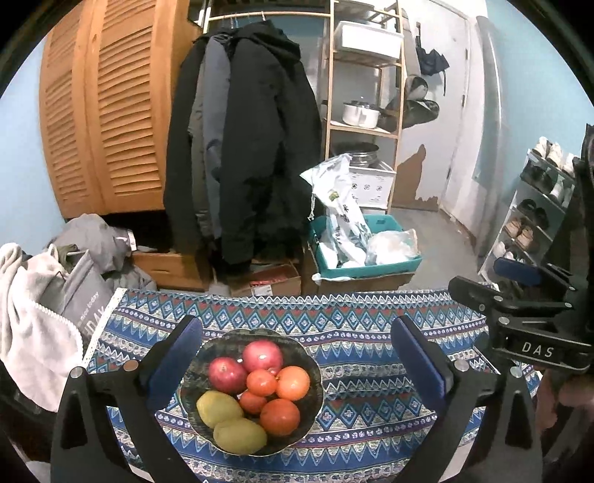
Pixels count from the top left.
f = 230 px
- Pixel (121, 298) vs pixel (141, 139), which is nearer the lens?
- Between pixel (121, 298) and pixel (141, 139), the lens is nearest to pixel (121, 298).
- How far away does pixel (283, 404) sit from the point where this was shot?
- The distance from the camera to pixel (283, 404) is 29.3 cm.
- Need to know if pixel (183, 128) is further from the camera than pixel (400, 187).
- No.
